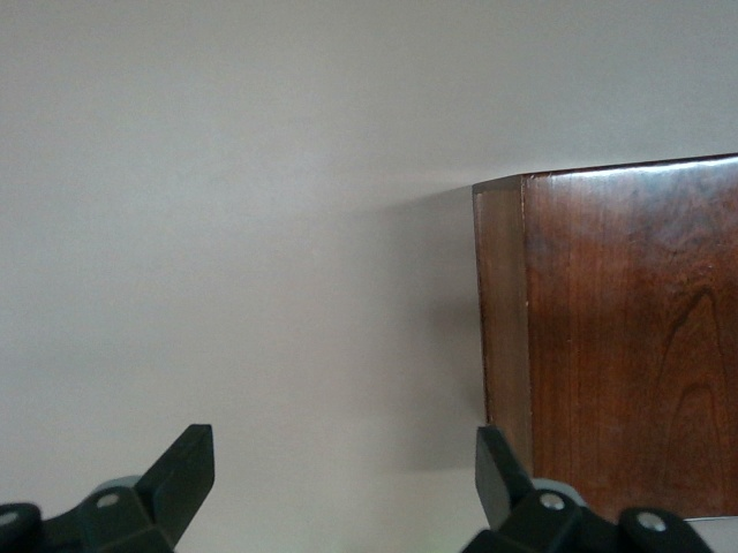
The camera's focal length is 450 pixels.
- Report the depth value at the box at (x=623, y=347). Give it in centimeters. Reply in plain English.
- Looking through the camera, the box at (x=623, y=347) is about 40.3 centimeters away.
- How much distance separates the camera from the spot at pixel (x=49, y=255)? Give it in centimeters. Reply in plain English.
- The spot at pixel (x=49, y=255) sits 61.7 centimeters from the camera.
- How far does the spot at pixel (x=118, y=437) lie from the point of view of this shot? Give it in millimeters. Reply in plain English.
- The spot at pixel (x=118, y=437) sits 659 millimeters from the camera.
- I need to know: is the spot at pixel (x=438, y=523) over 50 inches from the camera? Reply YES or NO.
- NO
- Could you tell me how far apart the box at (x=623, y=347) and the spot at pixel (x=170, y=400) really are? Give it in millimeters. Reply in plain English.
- From the box at (x=623, y=347) to the spot at pixel (x=170, y=400) it is 589 millimeters.
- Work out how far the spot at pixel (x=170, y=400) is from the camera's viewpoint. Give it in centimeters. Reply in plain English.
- In camera coordinates, the spot at pixel (x=170, y=400) has a depth of 64.8 centimeters.
